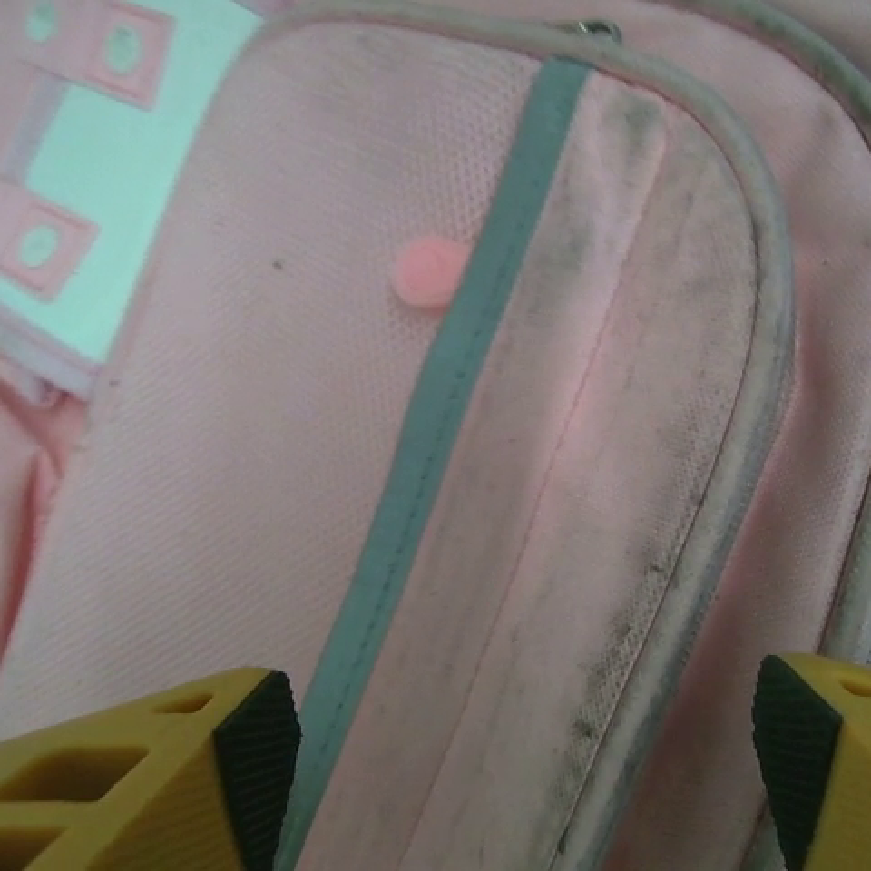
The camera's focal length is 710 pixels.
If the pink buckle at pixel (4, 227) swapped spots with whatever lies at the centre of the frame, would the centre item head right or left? Left
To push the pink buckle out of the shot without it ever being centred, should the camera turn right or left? Right
